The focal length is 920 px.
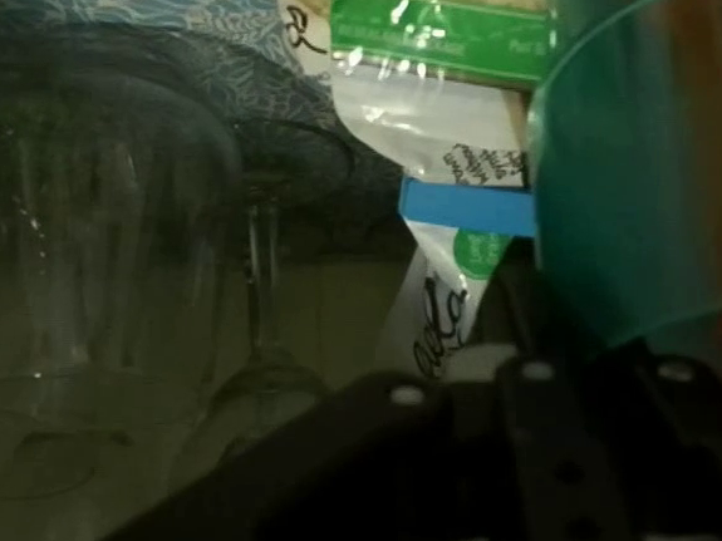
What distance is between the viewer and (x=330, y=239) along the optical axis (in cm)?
43.9

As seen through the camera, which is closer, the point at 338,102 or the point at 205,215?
the point at 338,102

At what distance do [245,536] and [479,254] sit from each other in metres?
0.187

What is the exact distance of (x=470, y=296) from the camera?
0.903 ft

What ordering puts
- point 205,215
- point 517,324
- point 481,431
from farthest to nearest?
point 205,215
point 517,324
point 481,431

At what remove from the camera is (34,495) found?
1.200 feet

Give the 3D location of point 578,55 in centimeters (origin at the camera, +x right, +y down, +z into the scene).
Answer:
(3.8, -3.7, 15.8)

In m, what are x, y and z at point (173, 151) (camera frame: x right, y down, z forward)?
(-0.055, -0.035, 0.271)

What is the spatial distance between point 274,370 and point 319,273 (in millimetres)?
144

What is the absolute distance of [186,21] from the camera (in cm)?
27.5

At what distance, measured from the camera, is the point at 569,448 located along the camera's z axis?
0.103m

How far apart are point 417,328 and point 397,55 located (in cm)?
9.5

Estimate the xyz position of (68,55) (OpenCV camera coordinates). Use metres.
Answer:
(-0.083, -0.061, 0.262)

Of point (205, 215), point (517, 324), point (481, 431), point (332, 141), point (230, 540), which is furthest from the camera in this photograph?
point (332, 141)

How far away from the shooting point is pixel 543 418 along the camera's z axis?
112 millimetres

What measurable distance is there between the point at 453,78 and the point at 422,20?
1.7cm

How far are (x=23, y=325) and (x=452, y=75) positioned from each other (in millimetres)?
132

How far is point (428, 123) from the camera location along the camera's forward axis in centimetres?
24.8

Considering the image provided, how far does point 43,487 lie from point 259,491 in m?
0.294

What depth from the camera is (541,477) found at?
0.097 m

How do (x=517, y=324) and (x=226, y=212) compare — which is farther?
(x=226, y=212)

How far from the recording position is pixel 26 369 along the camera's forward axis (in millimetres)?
246

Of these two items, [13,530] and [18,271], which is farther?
[13,530]
